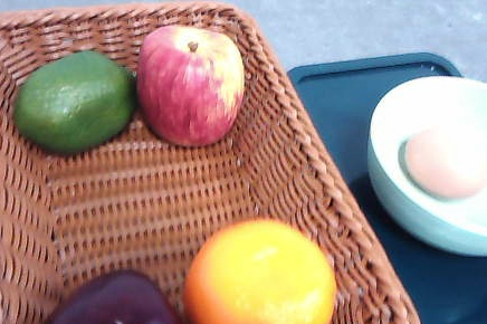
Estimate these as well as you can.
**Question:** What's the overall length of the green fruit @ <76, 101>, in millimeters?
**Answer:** 78

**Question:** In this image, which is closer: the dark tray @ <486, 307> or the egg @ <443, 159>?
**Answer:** dark tray

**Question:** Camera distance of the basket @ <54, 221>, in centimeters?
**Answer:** 31.0

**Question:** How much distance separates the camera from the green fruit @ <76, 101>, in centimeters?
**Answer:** 30.5

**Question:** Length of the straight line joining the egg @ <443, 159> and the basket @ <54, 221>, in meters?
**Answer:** 0.281

